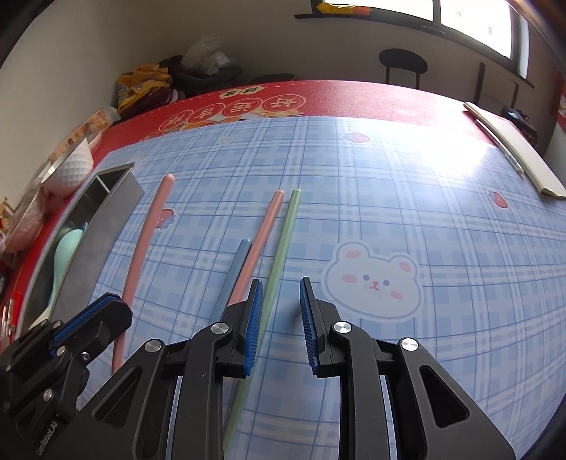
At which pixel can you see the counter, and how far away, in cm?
(442, 212), 14.7 cm

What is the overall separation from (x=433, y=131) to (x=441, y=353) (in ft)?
0.90

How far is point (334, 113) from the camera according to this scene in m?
0.27

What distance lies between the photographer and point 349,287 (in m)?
0.13

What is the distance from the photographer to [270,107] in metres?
0.30

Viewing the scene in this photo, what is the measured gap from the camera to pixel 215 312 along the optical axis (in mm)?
126

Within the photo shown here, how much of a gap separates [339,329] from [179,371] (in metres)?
0.06

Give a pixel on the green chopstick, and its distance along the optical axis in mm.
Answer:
[283, 247], 151 mm

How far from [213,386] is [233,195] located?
162 mm

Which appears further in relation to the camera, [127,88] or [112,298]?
[127,88]

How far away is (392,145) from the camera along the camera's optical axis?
0.20m

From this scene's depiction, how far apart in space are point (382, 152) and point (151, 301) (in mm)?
254

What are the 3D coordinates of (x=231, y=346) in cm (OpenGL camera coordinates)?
(-1.7, -4.0, -7.1)

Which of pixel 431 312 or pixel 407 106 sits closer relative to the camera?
pixel 431 312

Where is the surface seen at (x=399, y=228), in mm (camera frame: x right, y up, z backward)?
(90, 5, -145)

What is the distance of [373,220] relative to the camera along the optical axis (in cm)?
15.3

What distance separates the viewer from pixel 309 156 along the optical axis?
208 mm

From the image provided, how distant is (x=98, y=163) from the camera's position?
0.34 meters
